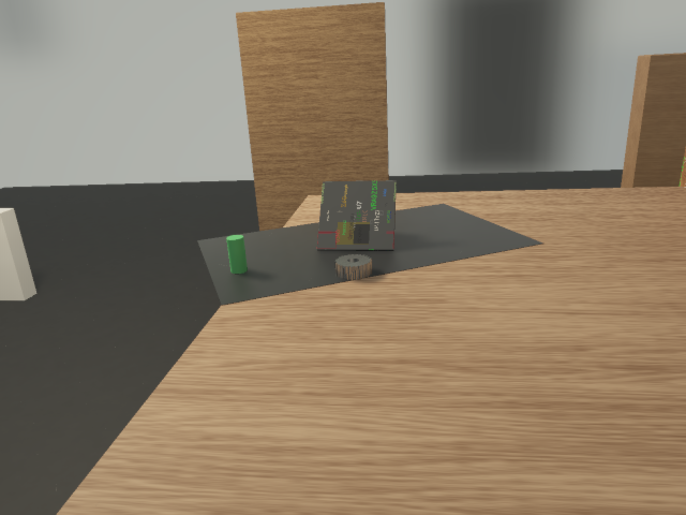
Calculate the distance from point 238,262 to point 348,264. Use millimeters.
167 millimeters
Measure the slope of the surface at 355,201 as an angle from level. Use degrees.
51 degrees
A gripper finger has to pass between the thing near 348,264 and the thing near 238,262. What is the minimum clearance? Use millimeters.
137 millimeters
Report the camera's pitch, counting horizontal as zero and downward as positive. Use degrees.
20 degrees
